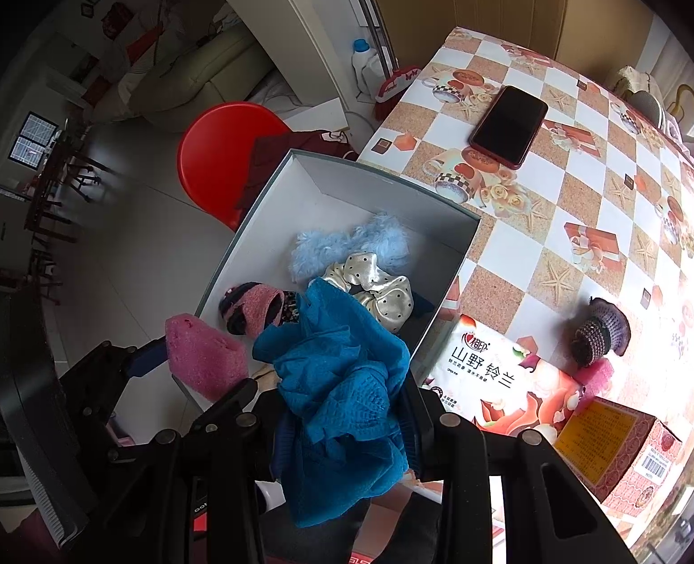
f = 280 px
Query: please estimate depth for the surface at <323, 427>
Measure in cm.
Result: Approx. 7.9 cm
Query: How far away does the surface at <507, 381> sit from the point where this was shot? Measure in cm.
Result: Approx. 20.0 cm
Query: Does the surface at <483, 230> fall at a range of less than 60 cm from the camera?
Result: Yep
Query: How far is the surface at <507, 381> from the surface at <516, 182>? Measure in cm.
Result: Approx. 24.5 cm
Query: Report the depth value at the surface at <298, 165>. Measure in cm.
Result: Approx. 29.1 cm
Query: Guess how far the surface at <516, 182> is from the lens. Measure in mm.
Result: Approx. 289 mm
